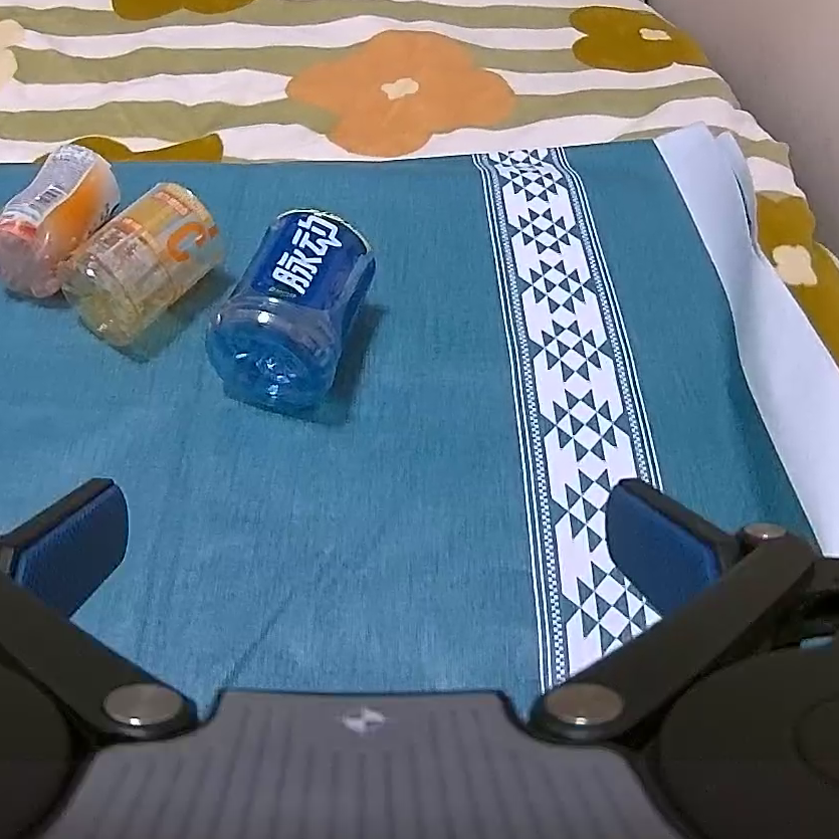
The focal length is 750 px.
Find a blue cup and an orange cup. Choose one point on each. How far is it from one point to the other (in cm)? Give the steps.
Blue cup: pixel (292, 321), depth ≈ 33.3 cm
Orange cup: pixel (54, 235), depth ≈ 39.9 cm
Difference across the image ≈ 15.0 cm
Depth difference = 39.9 - 33.3 = 6.6 cm
Distance = √(difference across the image² + depth difference²) = √(15.0² + 6.6²) = 16.4 cm
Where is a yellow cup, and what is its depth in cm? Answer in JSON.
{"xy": [145, 270], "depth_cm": 37.4}
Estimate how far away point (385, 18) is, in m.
1.028
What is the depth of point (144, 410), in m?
0.369
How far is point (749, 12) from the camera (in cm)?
101.8
